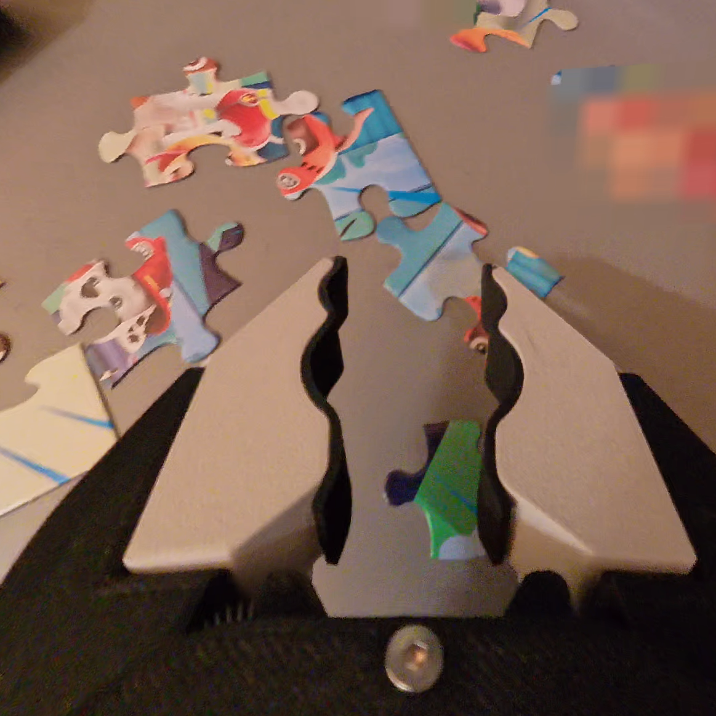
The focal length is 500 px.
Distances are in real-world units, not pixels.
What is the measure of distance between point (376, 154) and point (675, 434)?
0.166m

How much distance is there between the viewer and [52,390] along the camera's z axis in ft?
0.637

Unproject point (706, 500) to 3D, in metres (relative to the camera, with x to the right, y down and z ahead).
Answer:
(0.050, 0.020, 0.066)

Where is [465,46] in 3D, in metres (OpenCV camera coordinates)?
(0.050, -0.142, 0.209)

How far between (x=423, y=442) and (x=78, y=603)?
0.415 ft

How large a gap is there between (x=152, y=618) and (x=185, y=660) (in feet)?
0.033

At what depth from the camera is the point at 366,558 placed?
17.3 cm

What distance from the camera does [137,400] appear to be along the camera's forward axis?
7.55 inches

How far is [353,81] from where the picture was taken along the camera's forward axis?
211 millimetres

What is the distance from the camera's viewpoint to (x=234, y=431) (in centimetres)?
8.6

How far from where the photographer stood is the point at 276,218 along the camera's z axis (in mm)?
202

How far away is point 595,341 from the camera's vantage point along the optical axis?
179 millimetres

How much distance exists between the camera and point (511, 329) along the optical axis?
0.335 feet

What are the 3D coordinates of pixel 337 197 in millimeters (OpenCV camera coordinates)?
(-7, -66, 200)

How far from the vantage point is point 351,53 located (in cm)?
21.3
